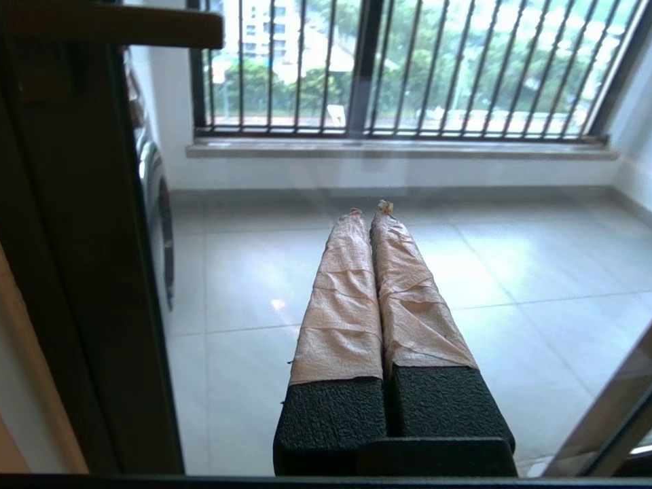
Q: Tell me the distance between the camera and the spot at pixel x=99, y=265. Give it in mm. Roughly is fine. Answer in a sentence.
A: The depth is 450 millimeters.
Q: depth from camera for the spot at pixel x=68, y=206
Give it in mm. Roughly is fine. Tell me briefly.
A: Roughly 408 millimeters.
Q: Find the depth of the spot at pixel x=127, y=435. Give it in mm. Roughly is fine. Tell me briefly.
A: 600 millimeters.
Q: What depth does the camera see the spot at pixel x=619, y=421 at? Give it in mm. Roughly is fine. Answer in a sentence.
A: That's 866 millimeters.
